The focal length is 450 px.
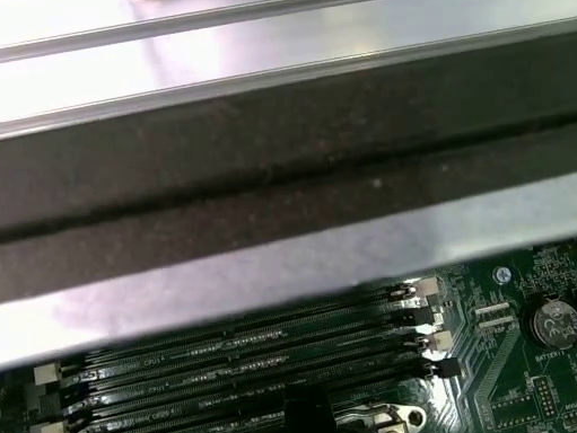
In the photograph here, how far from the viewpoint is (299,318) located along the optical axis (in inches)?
7.09

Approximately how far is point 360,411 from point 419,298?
0.05 meters

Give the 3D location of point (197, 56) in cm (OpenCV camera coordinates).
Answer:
(-4.7, -8.1, 22.8)

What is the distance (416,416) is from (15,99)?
23.5cm

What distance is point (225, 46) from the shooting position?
230 mm

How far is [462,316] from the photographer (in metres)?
0.19

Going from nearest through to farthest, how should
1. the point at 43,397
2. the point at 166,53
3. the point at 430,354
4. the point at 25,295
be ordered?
1. the point at 25,295
2. the point at 43,397
3. the point at 430,354
4. the point at 166,53

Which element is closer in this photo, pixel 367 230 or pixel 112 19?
pixel 367 230

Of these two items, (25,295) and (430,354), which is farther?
(430,354)

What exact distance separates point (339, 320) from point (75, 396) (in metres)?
0.10

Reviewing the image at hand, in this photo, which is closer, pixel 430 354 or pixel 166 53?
pixel 430 354

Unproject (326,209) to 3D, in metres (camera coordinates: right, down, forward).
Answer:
(0.003, -0.001, 0.038)

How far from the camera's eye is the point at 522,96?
0.04 m

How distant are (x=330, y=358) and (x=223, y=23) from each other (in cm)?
17.4

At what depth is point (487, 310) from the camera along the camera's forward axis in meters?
0.19

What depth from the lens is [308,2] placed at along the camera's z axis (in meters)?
0.24

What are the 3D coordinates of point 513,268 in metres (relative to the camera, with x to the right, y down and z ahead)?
(0.096, 0.023, 0.191)

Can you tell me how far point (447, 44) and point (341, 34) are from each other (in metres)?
0.06

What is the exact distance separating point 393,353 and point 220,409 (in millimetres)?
72

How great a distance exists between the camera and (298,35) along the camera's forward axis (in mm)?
234

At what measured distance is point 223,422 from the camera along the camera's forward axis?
17.0 cm

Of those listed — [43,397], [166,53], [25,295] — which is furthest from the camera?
[166,53]

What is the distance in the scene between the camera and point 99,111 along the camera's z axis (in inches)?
8.66
